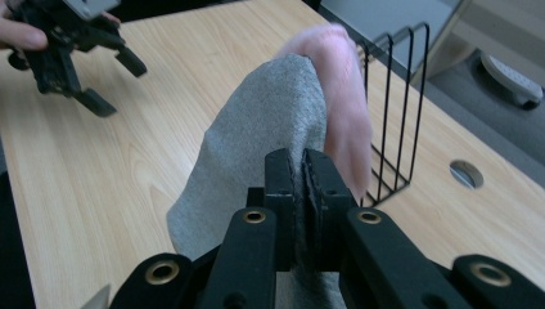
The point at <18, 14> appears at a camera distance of 0.273 m.
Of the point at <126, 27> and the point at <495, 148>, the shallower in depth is the point at <126, 27>.
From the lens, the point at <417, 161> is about 0.404 m away.
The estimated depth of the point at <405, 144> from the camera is 0.420 m.
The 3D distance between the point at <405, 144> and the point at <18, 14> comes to 0.488 m.
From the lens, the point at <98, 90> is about 0.408 m away.
